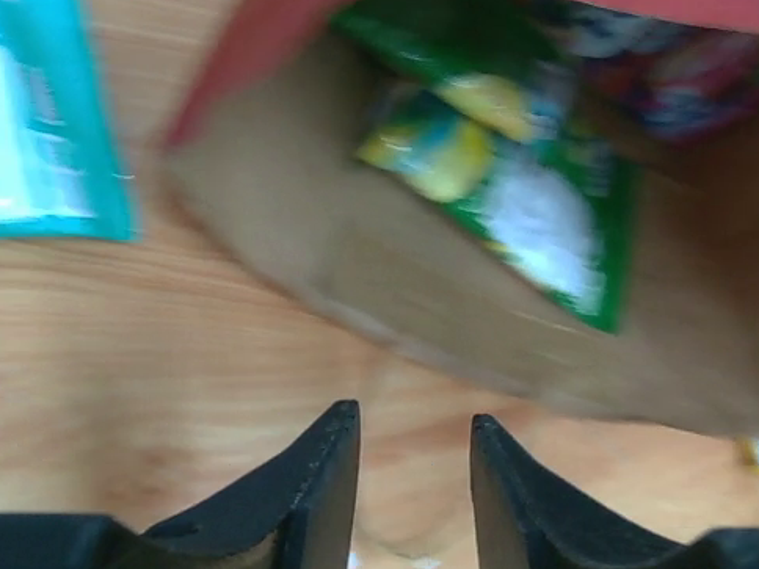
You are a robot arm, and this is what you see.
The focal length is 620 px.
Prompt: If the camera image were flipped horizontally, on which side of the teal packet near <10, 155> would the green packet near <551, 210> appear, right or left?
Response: left

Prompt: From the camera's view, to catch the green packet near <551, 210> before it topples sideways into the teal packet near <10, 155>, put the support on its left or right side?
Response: left

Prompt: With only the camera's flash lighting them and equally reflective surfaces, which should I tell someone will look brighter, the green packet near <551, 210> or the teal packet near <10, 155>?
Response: the teal packet

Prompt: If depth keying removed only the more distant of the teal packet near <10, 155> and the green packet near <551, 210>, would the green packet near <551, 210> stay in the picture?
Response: no

